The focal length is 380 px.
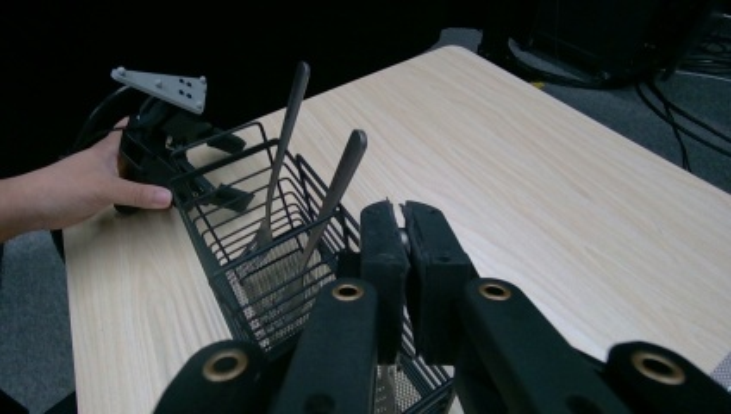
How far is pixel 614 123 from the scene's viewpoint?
1.420 meters

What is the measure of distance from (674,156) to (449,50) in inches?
45.76

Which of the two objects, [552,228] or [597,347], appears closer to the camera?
[597,347]

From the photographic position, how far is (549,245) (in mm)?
352

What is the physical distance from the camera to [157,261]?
14.50 inches

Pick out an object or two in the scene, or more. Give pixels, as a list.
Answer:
- caddy (257,285)
- thin metal handle (402,237)

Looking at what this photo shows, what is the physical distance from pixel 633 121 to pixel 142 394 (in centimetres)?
171.8

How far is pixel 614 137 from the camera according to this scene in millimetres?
448

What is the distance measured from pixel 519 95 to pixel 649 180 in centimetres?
19.2

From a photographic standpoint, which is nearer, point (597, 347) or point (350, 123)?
point (597, 347)

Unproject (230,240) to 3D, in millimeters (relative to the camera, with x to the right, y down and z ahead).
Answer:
(-137, 35, 380)

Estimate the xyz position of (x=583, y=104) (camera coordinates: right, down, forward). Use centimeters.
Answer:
(88.8, -41.5, 151.1)

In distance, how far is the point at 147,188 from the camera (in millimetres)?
343

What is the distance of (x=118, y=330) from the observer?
0.322 m

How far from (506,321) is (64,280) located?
143.2cm

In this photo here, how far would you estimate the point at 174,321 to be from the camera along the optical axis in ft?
1.064

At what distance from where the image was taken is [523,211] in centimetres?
38.1

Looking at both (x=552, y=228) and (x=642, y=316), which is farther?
(x=552, y=228)
